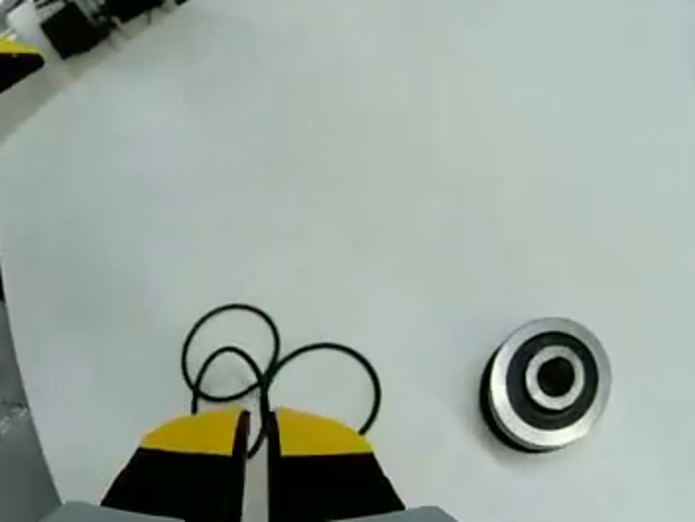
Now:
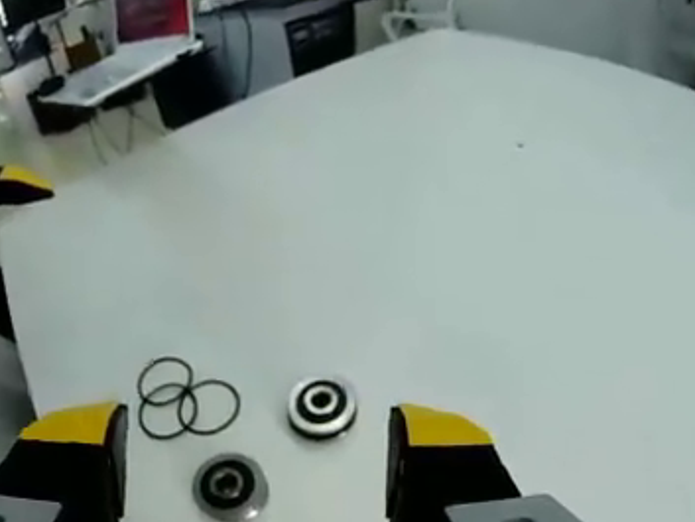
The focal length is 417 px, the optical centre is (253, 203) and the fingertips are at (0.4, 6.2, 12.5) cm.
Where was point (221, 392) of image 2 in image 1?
[343, 365]
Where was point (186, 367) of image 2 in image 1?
[266, 321]
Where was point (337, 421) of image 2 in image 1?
[582, 418]
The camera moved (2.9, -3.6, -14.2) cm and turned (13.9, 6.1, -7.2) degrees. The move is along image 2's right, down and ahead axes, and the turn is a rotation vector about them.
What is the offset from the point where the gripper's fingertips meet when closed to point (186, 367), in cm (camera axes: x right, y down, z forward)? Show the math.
Match in image 1: (266, 321)
Lens distortion: too large to triangulate
Estimated depth ≈ 29.1 cm
Right of the camera ≈ -5.0 cm
Down from the camera ≈ 12.2 cm
Offset = (right, down, depth) - fingertips = (-5.0, 12.2, 29.1) - (0.4, 6.2, 12.5) = (-5.4, 6.0, 16.6) cm
Between the fingers? no
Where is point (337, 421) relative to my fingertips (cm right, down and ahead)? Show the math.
Match in image 1: (582, 418)
Lens distortion: too large to triangulate
Estimated depth ≈ 21.5 cm
Right of the camera ≈ 4.9 cm
Down from the camera ≈ 12.6 cm
Offset = (right, down, depth) - fingertips = (4.9, 12.6, 21.5) - (0.4, 6.2, 12.5) = (4.5, 6.4, 9.0) cm
Between the fingers? no
